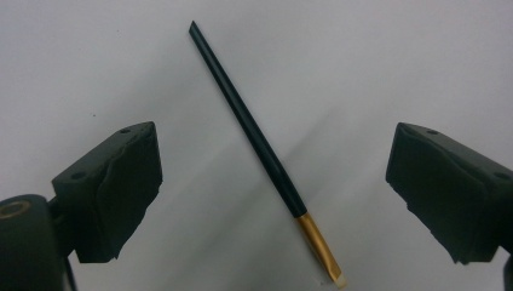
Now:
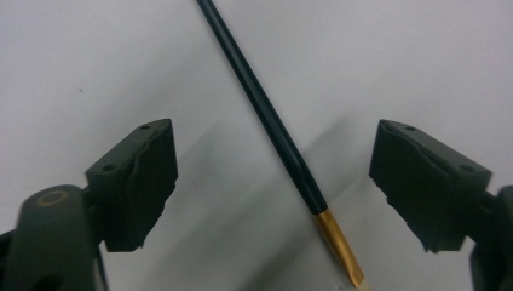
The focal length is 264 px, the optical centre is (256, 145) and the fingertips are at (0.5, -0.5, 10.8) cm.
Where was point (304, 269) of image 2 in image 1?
[289, 268]
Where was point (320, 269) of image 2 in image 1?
[303, 267]
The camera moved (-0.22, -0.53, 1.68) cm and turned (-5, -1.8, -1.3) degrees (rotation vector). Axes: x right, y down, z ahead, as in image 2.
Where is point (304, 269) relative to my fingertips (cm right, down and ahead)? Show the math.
In image 1: (289, 268)
Lens distortion: small
Corrected for the turn = (289, 268) rotated by (5, 1.8, 1.3) degrees = (294, 242)
Shift in y = 242 - 269 = -27 px
Pixels from centre = 242 - 145 = 97 px
Depth = (focal length * move down - pixels from centre * move ahead) / shift = (264 * (-0.53) - 97 * 1.68) / (-27) = (-139.92 - 162.96) / (-27) = -302.88 / (-27) = 11.2 cm
Right of the camera = (x - centre x) * depth / focal length = (304 - 256) * 11.2 / 264 = 2.0 cm
Down from the camera = (y - centre y) * depth / focal length = (269 - 145) * 11.2 / 264 = 5.3 cm
From the fingertips = (right, down, depth) - fingertips = (2.0, 5.3, 11.2) - (0.5, -0.5, 10.8) = (1.5, 5.8, 0.4) cm
Is that point where the fingertips would close? no
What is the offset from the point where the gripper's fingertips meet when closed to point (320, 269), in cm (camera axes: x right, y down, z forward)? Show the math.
In image 1: (303, 267)
Lens distortion: small
Corrected for the turn = (303, 267) rotated by (5, 1.8, 1.3) degrees = (307, 242)
Shift in y = 242 - 269 = -27 px
Pixels from centre = 242 - 145 = 97 px
Depth = (focal length * move down - pixels from centre * move ahead) / shift = (264 * (-0.53) - 97 * 1.68) / (-27) = (-139.92 - 162.96) / (-27) = -302.88 / (-27) = 11.2 cm
Right of the camera = (x - centre x) * depth / focal length = (320 - 256) * 11.2 / 264 = 2.7 cm
Down from the camera = (y - centre y) * depth / focal length = (269 - 145) * 11.2 / 264 = 5.3 cm
From the fingertips = (right, down, depth) - fingertips = (2.7, 5.3, 11.2) - (0.5, -0.5, 10.8) = (2.2, 5.8, 0.4) cm
Is that point where the fingertips would close? no
